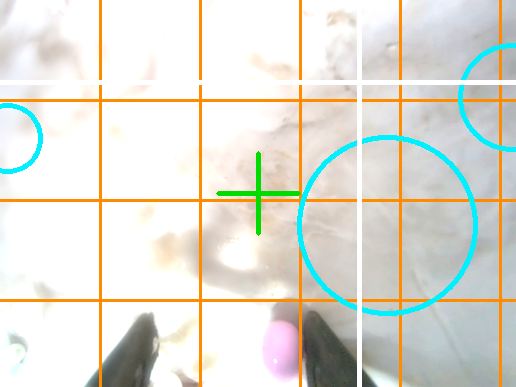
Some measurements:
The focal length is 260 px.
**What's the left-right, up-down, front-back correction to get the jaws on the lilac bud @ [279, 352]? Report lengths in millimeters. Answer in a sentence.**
My fingers reach the lilac bud @ [279, 352] once I move 19 millimetres right, 3 millimetres down and 7 millimetres back.

